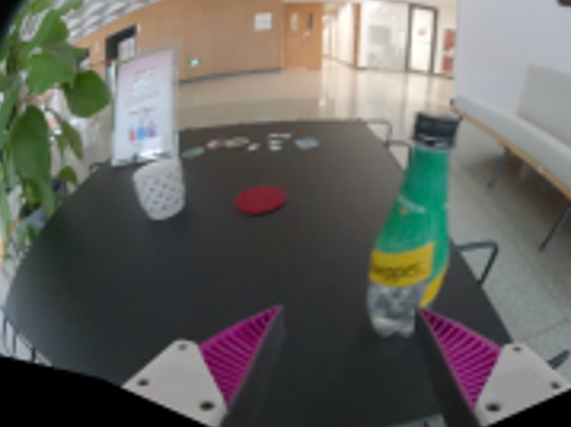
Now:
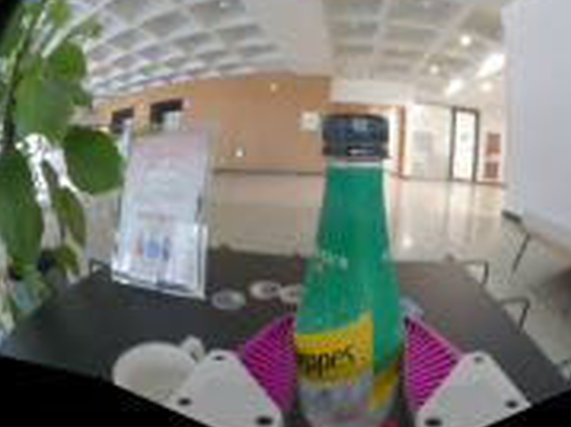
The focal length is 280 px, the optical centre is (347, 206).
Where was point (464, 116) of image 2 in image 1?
[421, 12]
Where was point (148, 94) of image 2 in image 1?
[102, 30]
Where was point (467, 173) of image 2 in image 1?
[423, 65]
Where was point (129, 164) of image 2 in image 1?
[118, 82]
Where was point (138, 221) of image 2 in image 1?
[130, 117]
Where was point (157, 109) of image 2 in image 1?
[112, 42]
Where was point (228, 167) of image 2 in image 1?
[184, 77]
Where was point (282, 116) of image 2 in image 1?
[234, 21]
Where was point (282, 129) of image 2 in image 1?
[235, 32]
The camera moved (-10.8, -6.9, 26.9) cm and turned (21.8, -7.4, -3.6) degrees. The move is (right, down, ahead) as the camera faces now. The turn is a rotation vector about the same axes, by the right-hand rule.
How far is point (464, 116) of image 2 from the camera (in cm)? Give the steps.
Same point in image 1: (421, 12)
Lens distortion: too large to triangulate
Depth by eye ≈ 633.7 cm
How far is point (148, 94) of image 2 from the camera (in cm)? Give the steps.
Same point in image 1: (102, 30)
Lens distortion: too large to triangulate
Depth by eye ≈ 648.9 cm
